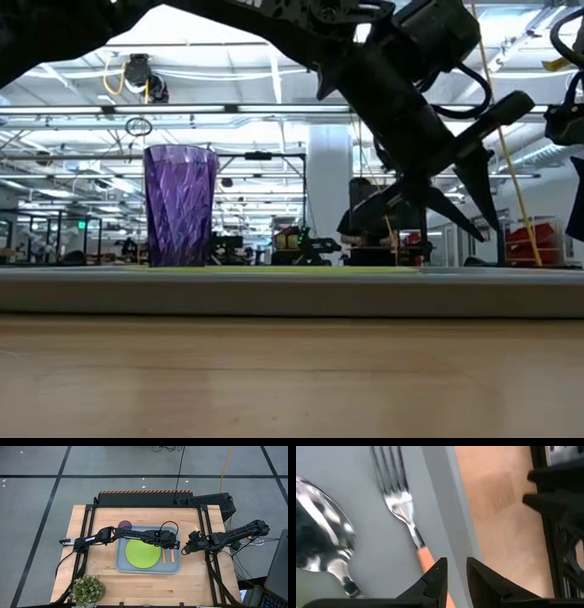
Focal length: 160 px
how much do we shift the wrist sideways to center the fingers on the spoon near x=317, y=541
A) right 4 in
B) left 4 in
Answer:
B
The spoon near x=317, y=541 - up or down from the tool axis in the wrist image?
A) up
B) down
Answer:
A
